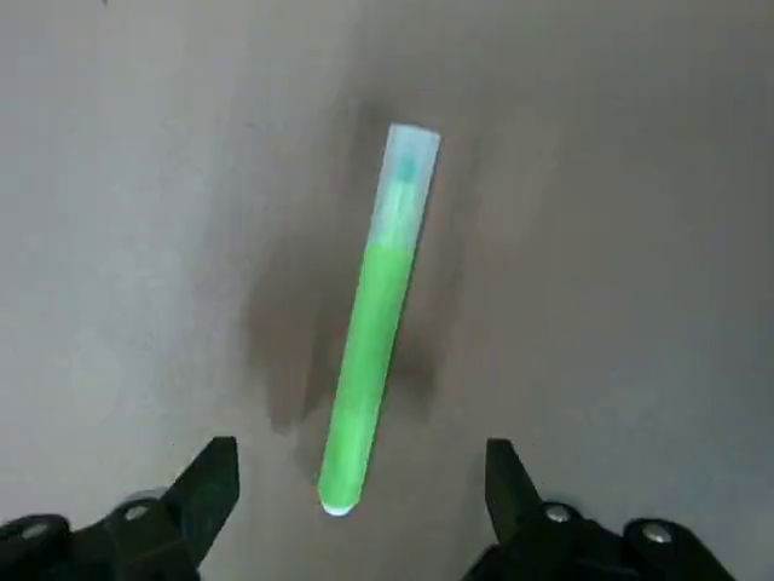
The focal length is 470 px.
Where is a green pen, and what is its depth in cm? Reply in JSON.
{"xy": [413, 145], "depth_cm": 14.0}
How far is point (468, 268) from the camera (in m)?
0.155
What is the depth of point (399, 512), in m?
0.178
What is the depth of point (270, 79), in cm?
14.1
